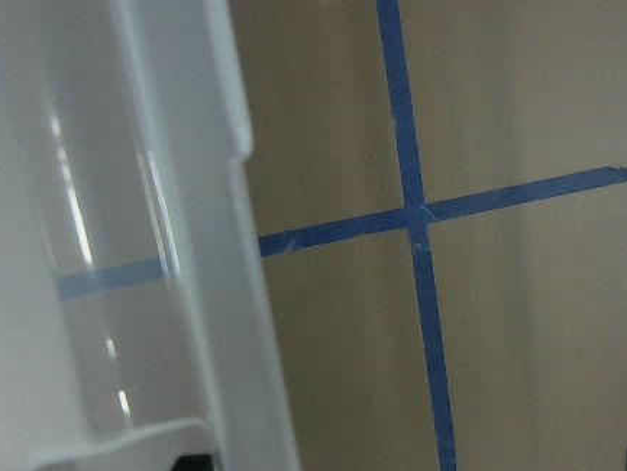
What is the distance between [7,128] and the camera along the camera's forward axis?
291mm

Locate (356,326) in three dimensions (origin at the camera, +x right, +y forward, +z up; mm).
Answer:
(22, 337, -46)

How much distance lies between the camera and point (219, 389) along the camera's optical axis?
33.7 cm

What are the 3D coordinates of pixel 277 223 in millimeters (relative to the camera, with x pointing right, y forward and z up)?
(-17, 317, 6)

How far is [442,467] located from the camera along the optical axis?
36.7 cm

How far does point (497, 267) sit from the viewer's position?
0.337 metres

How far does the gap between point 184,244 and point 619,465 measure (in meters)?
0.281

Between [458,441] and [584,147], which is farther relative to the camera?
[458,441]

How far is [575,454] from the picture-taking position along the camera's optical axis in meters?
0.377

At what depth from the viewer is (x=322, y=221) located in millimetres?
319

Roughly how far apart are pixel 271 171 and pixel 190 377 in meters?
0.109

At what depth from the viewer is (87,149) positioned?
0.977ft

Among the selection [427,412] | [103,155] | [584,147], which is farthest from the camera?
[427,412]

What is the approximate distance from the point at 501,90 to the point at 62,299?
0.738 feet

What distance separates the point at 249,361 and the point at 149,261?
6.9 cm

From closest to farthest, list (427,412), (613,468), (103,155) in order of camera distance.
(103,155)
(427,412)
(613,468)

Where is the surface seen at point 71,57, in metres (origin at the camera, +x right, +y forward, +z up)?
(-0.100, 0.286, 0.074)

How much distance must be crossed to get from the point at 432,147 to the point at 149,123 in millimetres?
129

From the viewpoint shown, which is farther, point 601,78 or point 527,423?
point 527,423

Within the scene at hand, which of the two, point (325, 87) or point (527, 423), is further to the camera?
point (527, 423)

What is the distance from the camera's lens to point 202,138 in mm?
302

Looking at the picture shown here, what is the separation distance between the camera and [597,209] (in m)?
0.335

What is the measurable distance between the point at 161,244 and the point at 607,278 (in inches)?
9.03
